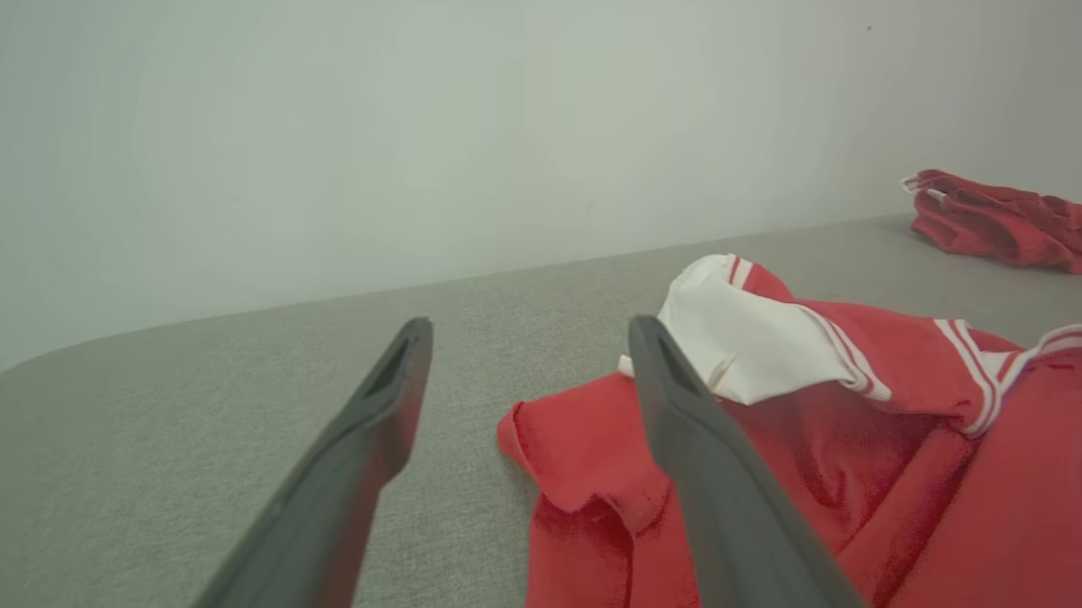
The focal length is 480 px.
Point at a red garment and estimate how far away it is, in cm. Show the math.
Location: (1015, 226)
Opposite edges: (1015, 264), (1032, 192)
Size in the image = sqrt((1032 - 1015)**2 + (264 - 192)**2) = 74 px
Real size ~ 6.2 cm
Distance from the camera = focal length * real size / size in the image = 480 * 6.2 / 74 = 40.2 cm
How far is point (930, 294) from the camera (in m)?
0.37
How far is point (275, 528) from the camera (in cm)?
6.1
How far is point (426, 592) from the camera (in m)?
0.19
